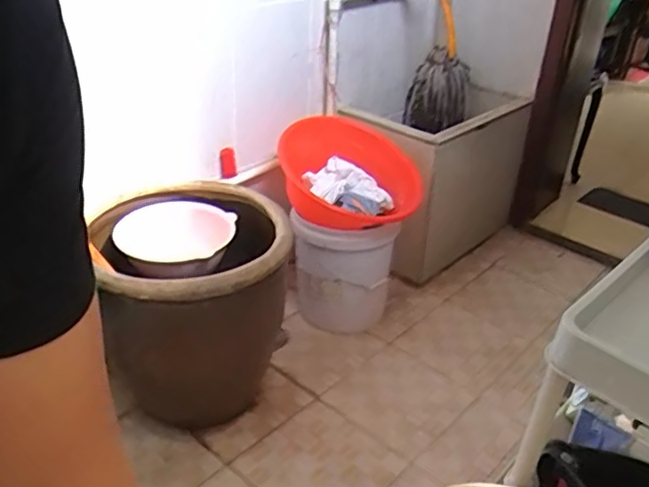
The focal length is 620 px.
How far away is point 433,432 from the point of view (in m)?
1.47

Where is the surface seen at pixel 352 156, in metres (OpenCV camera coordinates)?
(0.085, -0.262, 1.870)

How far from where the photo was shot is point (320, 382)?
1659 millimetres

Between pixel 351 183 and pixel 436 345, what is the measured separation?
1.724 ft

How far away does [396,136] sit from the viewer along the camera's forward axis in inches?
72.62

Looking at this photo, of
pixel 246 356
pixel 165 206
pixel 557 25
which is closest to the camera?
pixel 246 356

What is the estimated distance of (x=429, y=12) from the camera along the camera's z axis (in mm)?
2051

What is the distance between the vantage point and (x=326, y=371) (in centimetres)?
168.2

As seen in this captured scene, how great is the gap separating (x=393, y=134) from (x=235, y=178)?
489mm

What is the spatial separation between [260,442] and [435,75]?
1.32m

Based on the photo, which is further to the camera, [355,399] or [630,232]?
[630,232]

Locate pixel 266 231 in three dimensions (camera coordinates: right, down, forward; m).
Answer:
(-0.138, -0.028, 1.467)

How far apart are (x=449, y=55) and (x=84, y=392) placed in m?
1.94

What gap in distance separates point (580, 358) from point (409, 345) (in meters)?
1.31

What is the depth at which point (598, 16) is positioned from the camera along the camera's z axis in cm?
193.8

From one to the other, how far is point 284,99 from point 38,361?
62.68 inches

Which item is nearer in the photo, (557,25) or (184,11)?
(184,11)

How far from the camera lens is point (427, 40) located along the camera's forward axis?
6.866ft

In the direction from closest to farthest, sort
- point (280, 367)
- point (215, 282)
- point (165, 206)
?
point (215, 282), point (165, 206), point (280, 367)

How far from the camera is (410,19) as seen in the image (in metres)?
2.06

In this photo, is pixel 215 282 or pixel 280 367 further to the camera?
pixel 280 367

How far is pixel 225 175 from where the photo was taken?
5.819 ft

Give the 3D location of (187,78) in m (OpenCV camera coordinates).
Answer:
(-0.378, -0.454, 1.700)
